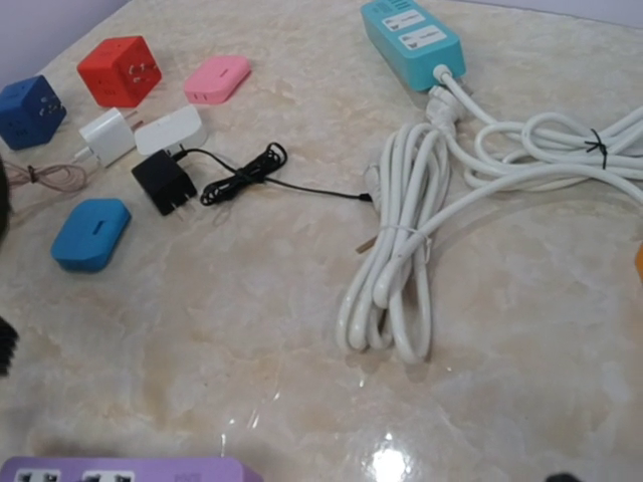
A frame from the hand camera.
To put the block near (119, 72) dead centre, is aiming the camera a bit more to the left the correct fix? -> yes
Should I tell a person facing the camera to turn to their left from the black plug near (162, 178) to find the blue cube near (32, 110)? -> no
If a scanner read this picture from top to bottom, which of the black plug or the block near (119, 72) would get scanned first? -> the block
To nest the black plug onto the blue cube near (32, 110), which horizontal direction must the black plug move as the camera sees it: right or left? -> left
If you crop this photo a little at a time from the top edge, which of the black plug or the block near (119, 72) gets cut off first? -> the block
